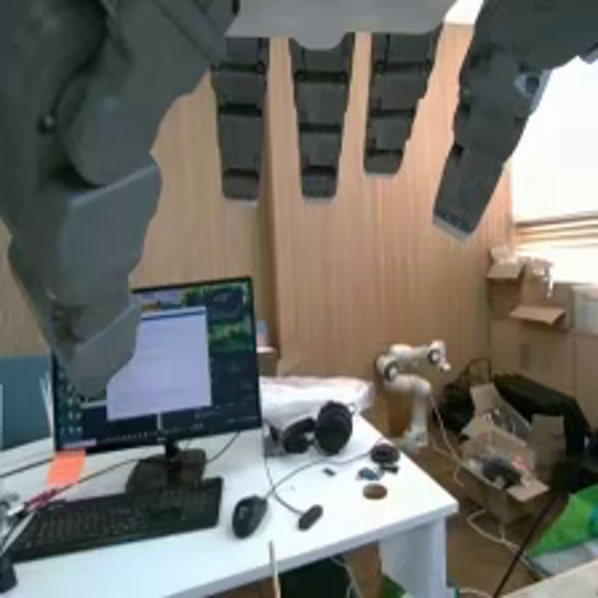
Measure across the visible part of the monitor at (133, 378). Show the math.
Real size ~ 53.1 cm
Edges: (53, 384), (256, 369)
Size in pixels = sqrt((256 - 53)**2 + (384 - 369)**2) = 204 px
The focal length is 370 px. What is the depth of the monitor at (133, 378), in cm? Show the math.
Distance = focal length * real size / size in pixels = 370 * 53.1 / 204 = 96.3 cm
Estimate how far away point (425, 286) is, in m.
3.047
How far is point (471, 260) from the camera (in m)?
3.156
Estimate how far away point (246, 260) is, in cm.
271.6
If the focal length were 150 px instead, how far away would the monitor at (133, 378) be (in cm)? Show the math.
Distance = focal length * real size / size in pixels = 150 * 53.1 / 204 = 39.0 cm
